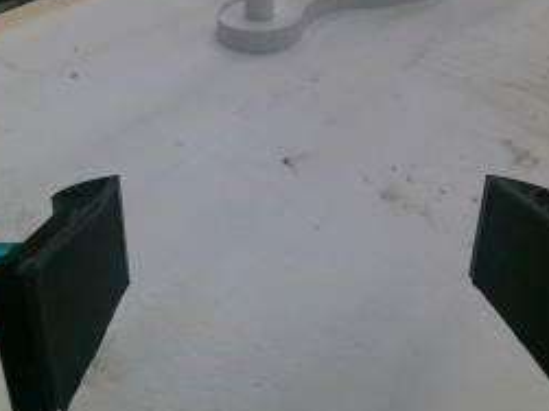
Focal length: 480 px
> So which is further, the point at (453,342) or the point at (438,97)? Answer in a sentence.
That's the point at (438,97).
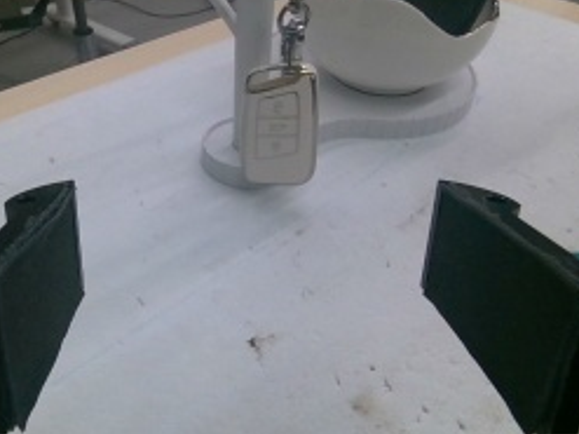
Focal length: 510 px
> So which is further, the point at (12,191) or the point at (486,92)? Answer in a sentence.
That's the point at (486,92).
